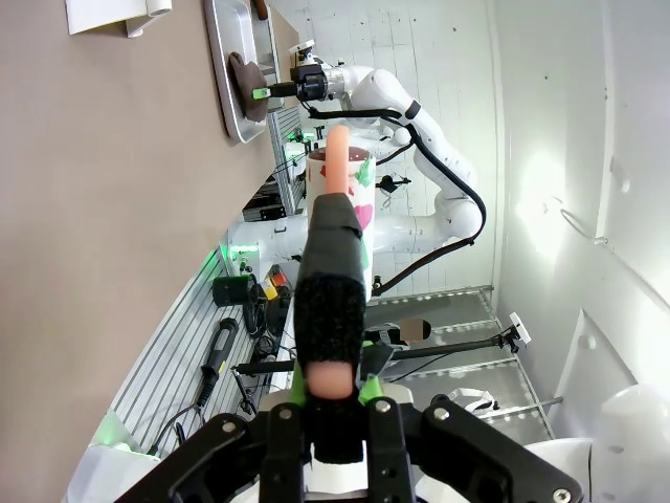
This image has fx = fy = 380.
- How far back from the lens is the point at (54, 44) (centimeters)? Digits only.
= 23.0
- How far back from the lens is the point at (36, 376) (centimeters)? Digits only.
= 21.7
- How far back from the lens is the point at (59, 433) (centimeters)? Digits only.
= 22.7
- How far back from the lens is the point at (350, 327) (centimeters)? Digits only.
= 9.9
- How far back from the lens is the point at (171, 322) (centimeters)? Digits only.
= 71.5
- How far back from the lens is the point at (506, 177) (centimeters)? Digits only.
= 400.8
